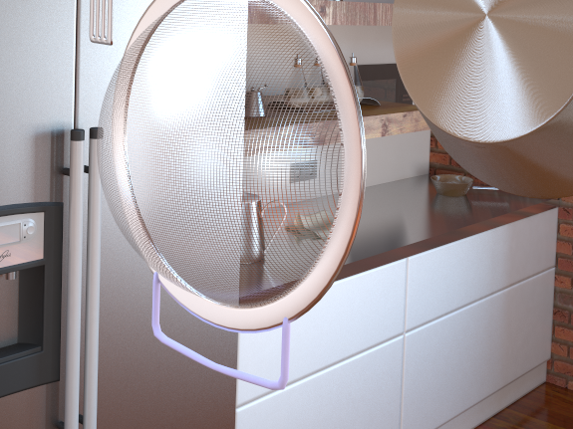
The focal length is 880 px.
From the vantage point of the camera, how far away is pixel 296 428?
9.36 feet

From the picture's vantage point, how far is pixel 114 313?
224 centimetres

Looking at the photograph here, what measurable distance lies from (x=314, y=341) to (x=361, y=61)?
1516mm

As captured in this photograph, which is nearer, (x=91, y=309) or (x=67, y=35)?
(x=67, y=35)

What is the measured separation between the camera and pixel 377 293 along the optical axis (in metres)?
3.05

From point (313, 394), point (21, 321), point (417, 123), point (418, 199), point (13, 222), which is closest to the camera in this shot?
point (13, 222)

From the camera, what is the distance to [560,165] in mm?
449

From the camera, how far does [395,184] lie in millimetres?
4146

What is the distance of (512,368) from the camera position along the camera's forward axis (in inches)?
152

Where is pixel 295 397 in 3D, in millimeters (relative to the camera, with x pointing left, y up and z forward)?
(-32, -548, 2822)

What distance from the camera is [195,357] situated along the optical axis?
2.32 feet

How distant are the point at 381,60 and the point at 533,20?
3646mm

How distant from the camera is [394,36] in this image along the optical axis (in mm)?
478

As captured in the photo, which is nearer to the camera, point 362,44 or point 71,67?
point 71,67

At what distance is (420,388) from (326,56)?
2.90 metres

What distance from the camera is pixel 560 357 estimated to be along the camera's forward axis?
4119mm

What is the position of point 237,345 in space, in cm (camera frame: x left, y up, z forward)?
(13, -36, 258)

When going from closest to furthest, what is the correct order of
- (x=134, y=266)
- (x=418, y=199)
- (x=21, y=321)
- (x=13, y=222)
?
1. (x=13, y=222)
2. (x=21, y=321)
3. (x=134, y=266)
4. (x=418, y=199)

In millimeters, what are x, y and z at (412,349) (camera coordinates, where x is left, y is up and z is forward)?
(-454, -479, 3262)

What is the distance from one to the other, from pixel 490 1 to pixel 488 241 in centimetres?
321

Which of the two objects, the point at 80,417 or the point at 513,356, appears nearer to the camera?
the point at 80,417

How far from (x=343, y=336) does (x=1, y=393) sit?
120 centimetres

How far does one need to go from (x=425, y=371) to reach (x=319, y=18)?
2.91m
